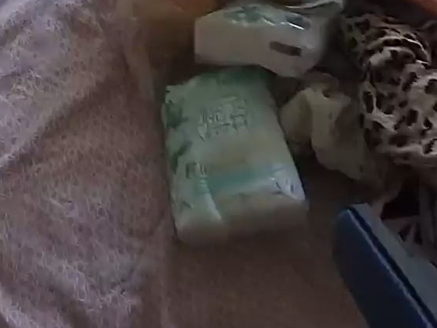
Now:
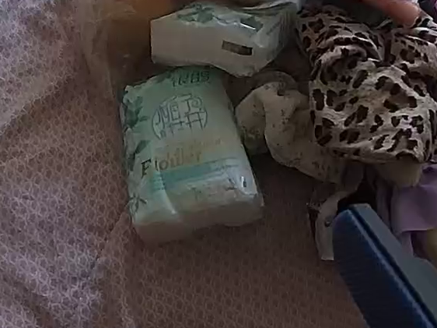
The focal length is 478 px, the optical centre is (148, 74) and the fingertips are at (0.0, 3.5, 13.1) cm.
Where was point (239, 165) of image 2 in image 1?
[286, 169]
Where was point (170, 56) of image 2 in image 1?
[215, 56]
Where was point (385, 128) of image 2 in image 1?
[434, 132]
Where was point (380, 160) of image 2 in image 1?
[429, 164]
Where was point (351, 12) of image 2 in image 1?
[395, 12]
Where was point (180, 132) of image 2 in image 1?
[226, 133]
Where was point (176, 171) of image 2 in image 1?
[221, 174]
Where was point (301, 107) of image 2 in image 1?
[347, 109]
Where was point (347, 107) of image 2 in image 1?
[396, 110]
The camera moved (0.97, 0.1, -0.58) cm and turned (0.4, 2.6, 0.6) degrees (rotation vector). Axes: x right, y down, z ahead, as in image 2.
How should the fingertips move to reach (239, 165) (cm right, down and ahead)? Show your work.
Match in image 1: (286, 169)
Lens distortion: too large to triangulate
Depth by eye ≈ 18.9 cm
Right of the camera = (x - centre x) · depth / focal length = (239 - 148) · 18.9 / 478 = 3.6 cm
Down from the camera = (y - centre y) · depth / focal length = (165 - 74) · 18.9 / 478 = 3.6 cm
From the fingertips = (right, down, depth) - fingertips = (3.6, 3.6, 18.9) - (0.0, 3.5, 13.1) = (3.6, 0.1, 5.8) cm
Between the fingers? no
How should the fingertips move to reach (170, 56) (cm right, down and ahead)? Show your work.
Match in image 1: (215, 56)
Lens distortion: small
Corrected for the turn = (215, 56) rotated by (-0.4, -2.6, -0.6) degrees = (193, 59)
Parallax in x = 193 - 170 = 23 px
Pixels from centre = 193 - 148 = 45 px
Depth = (focal length · move right - pixels from centre · move ahead) / parallax = (478 · 0.97 - 45 · (-0.58)) / 23 = (463.66 - (-26.1)) / 23 = 489.76 / 23 = 21.3 cm
Right of the camera = (x - centre x) · depth / focal length = (170 - 148) · 21.3 / 478 = 1.0 cm
Down from the camera = (y - centre y) · depth / focal length = (56 - 74) · 21.3 / 478 = -0.8 cm
From the fingertips = (right, down, depth) - fingertips = (1.0, -0.8, 21.3) - (0.0, 3.5, 13.1) = (1.0, -4.3, 8.2) cm
Between the fingers? no
